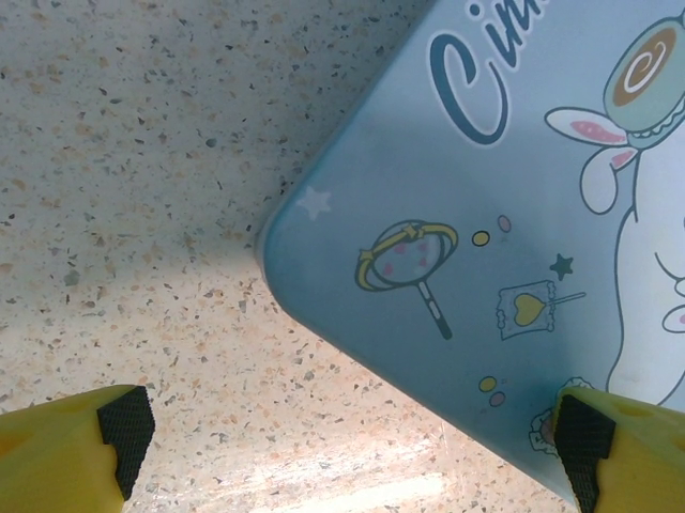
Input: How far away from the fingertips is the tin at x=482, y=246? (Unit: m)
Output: 0.05m away.
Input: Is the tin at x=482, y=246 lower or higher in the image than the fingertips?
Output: In the image, the tin at x=482, y=246 appears higher than the fingertips.
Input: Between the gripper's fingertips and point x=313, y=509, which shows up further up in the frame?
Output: In the frame, the gripper's fingertips appear further up.
